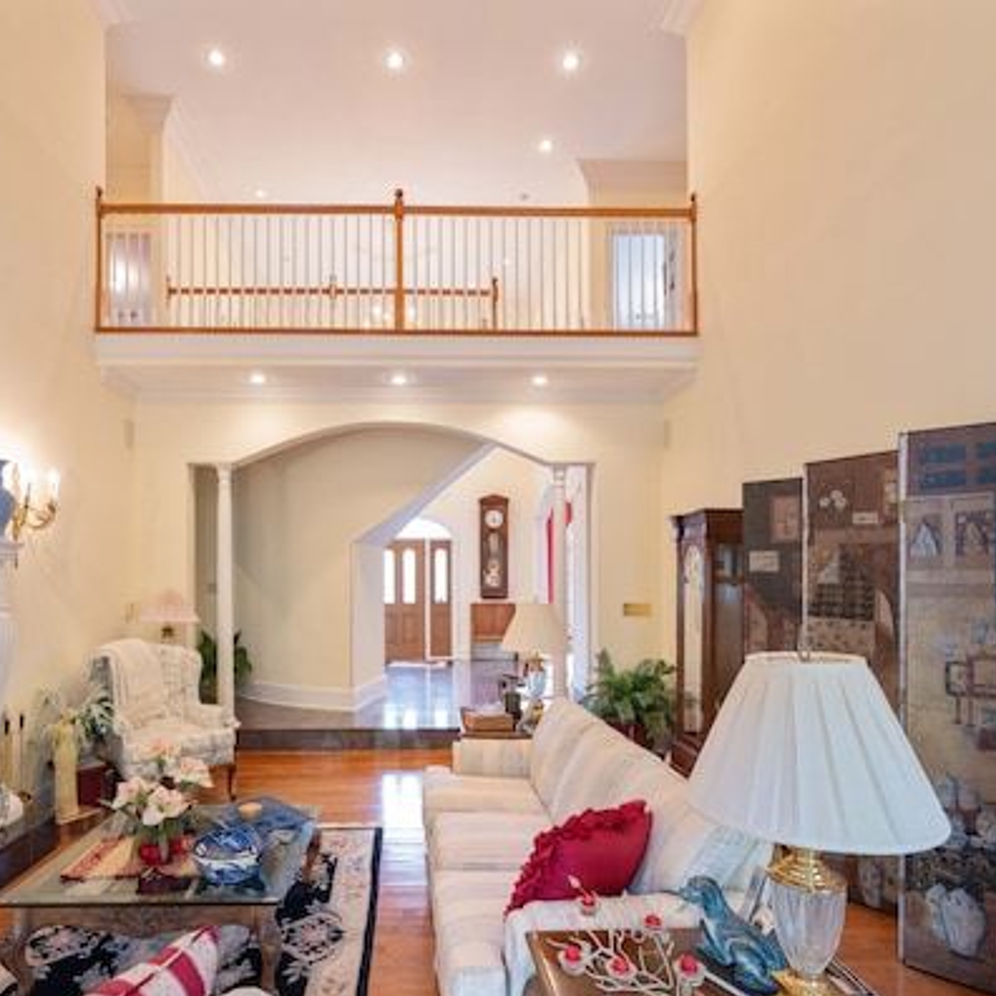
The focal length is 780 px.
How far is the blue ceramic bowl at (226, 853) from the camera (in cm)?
284.4
